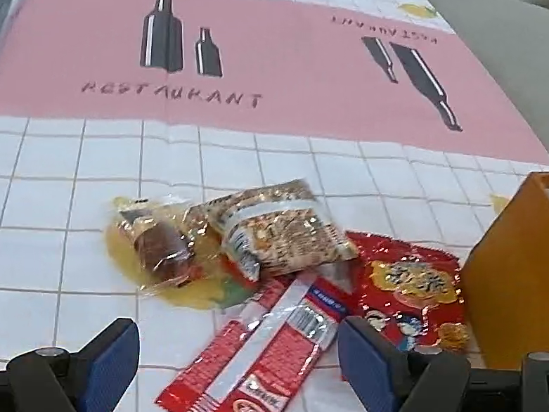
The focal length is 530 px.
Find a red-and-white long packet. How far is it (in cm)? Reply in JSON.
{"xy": [233, 395], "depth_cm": 27.0}
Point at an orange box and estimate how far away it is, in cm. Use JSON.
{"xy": [533, 293], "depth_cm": 27.8}
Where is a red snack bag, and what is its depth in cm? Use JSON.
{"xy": [408, 287], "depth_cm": 32.3}
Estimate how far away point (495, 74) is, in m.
0.64
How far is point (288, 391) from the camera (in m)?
0.28
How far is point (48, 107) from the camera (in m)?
0.42
